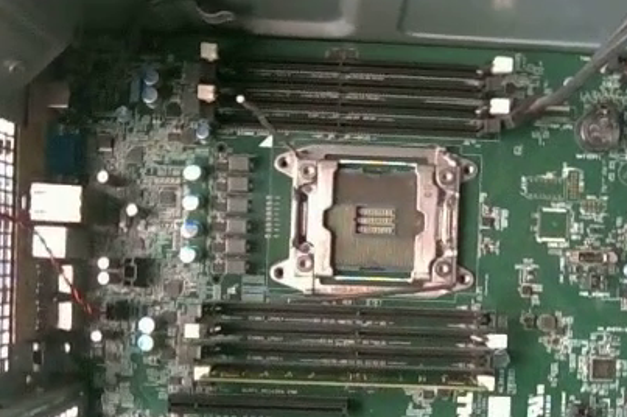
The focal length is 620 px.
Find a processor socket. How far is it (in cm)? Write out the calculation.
Location: (375, 209)
Edge pixels: (291, 219), (457, 223)
Apparent span = √((457 - 291)² + (223 - 219)²) = 166 px
Actual span ≈ 8.4 cm
Distance = focal length · actual span / apparent span = 620 · 8.4 / 166 = 31.4 cm
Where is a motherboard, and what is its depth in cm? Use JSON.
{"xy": [341, 260], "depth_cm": 31.2}
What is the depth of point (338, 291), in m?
0.313
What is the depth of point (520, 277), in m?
0.318
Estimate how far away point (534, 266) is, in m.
0.318
